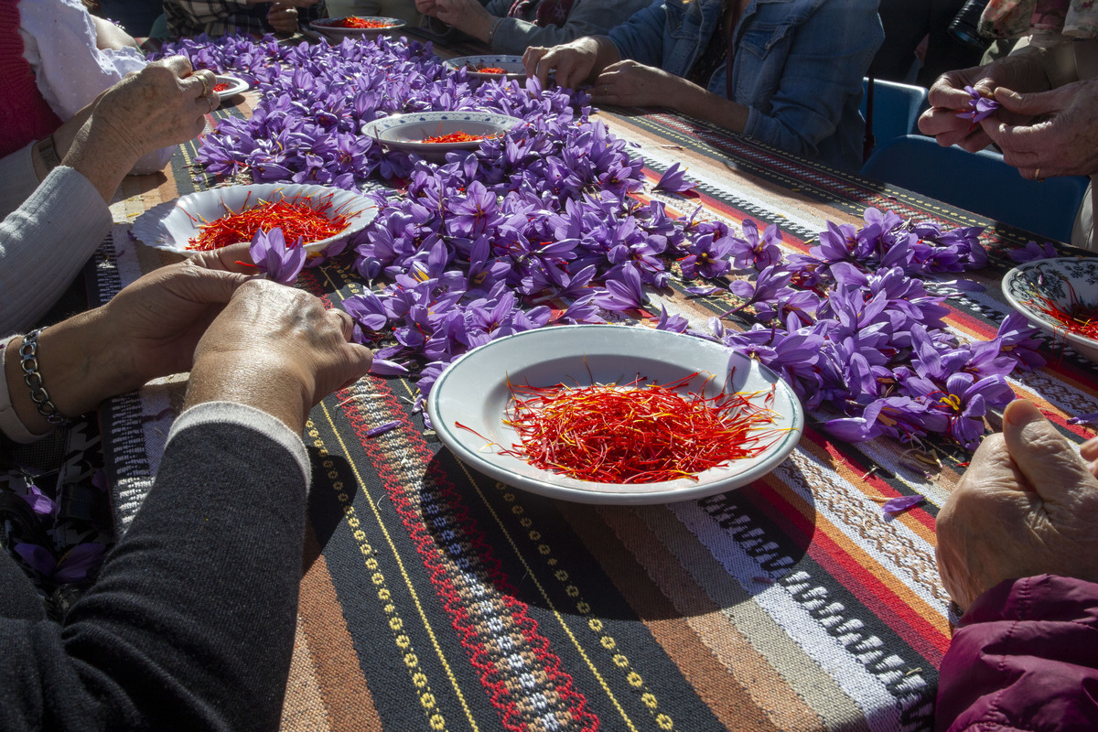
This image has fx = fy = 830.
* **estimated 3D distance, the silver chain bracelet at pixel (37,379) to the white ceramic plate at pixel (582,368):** 0.346 m
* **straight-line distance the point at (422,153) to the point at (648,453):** 0.580 m
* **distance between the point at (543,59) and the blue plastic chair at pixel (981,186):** 0.668 m
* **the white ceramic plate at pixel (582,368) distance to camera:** 0.527 m
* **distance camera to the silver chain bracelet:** 0.524 m
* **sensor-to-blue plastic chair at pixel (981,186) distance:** 1.102 m
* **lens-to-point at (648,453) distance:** 0.463 m
